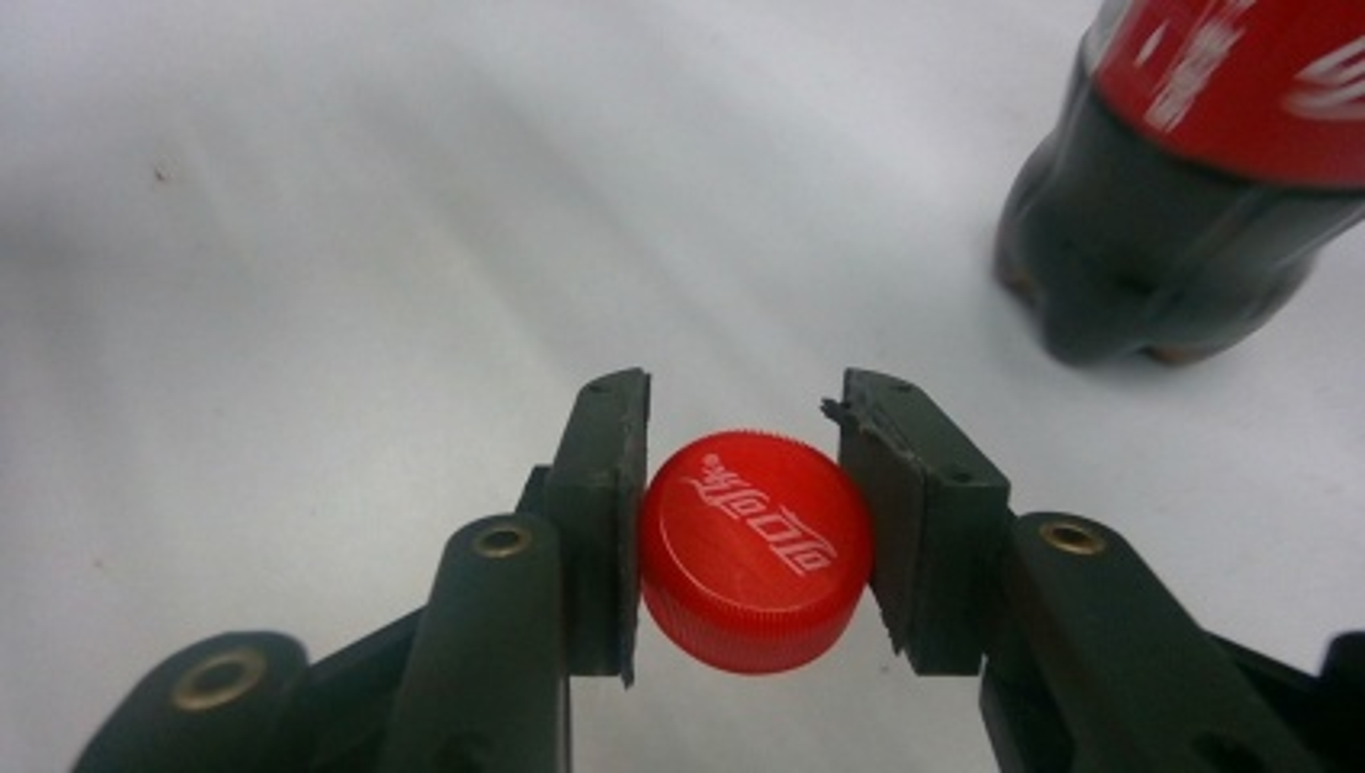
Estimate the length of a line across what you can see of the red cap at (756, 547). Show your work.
Real span ≈ 3.0 cm
Edge pixels: (756, 433), (756, 674)
Span in the image = 674 - 433 = 241 px
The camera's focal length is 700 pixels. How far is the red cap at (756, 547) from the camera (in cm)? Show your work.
Depth = focal length * real span / span in the image = 700 * 3.0 / 241 = 8.7 cm
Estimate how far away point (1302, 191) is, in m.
0.114
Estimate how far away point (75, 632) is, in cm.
14.7
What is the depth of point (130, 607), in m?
0.149
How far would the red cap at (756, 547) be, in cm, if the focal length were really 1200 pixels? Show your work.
Depth = focal length * real span / span in the image = 1200 * 3.0 / 241 = 14.9 cm
